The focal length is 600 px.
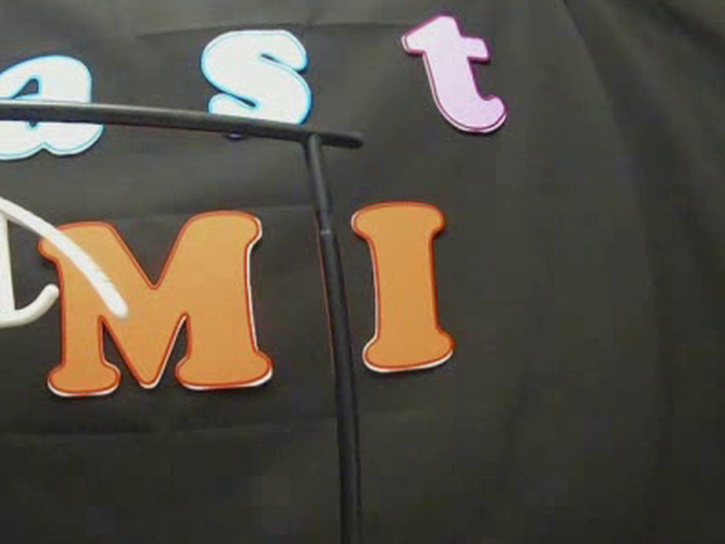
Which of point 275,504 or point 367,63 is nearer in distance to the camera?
point 275,504

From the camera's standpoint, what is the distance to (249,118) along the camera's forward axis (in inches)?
18.65

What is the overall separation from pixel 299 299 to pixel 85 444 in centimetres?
44.6

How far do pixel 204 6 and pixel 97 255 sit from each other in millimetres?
614

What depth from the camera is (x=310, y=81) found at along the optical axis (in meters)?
1.05

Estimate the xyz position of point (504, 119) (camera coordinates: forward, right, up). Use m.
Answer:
(1.141, 0.309, 0.336)

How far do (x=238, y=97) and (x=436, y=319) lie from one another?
0.56 meters

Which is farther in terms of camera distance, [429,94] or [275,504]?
[429,94]

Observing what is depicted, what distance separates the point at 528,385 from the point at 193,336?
60.7cm

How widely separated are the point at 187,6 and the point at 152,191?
457mm

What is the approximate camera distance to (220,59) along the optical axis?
1.02 metres

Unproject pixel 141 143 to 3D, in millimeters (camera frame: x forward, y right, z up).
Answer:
(970, -379, 265)

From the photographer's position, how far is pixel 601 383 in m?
1.07

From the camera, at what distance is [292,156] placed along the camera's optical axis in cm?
102.4

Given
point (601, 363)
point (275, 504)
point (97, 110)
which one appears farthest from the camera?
point (601, 363)

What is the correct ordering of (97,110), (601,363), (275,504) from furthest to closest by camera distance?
(601,363)
(275,504)
(97,110)

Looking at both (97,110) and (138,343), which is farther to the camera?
(138,343)

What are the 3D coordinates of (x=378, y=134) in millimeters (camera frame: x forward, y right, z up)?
(1063, 41, 280)

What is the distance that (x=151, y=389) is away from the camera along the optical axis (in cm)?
87.7

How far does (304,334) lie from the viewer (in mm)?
956

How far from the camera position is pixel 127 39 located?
0.99 meters

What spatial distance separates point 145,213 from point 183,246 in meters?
0.10

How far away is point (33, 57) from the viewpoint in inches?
36.69
